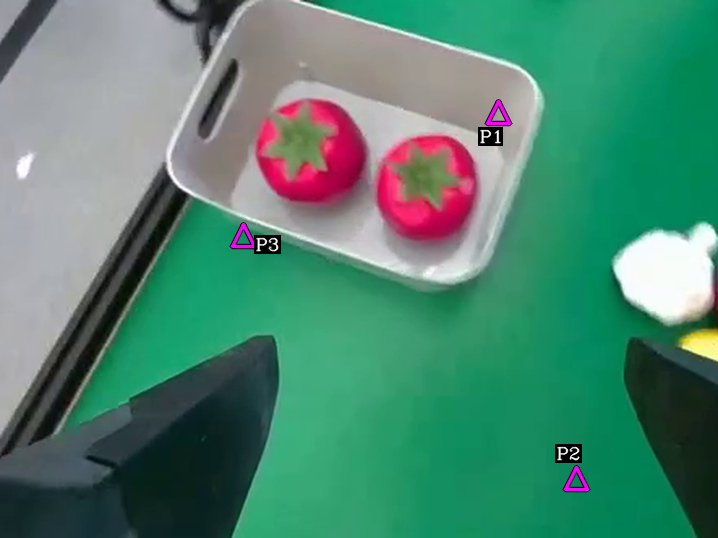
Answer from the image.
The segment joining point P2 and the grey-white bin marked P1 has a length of 246 mm.
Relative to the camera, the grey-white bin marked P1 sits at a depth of 352 mm.
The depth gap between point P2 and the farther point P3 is 66 mm.
